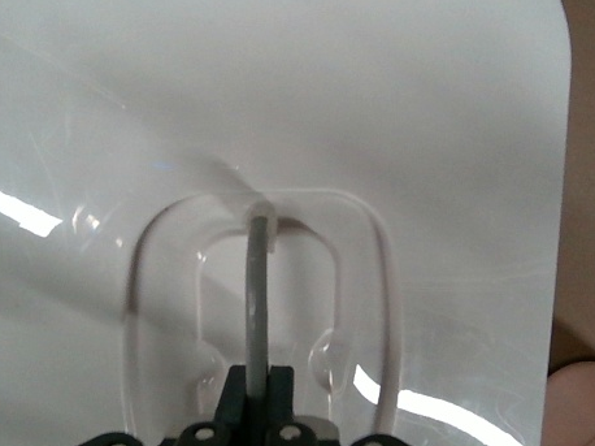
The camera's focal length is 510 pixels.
The range from the camera to pixel (315,228) is 0.209 m.
The range from the camera to pixel (216,143) is 0.193 m.
The range from the camera to pixel (263,150) is 0.194 m.
The range from the camera to pixel (525,395) is 0.228 m.
The range from the camera to pixel (412,126) is 0.196 m.
The range from the camera to pixel (465,389) is 0.225 m.
The camera is separated from pixel (153,390) by 0.206 m.
The vector from pixel (315,228) to pixel (525,395) has a length of 0.124 m.
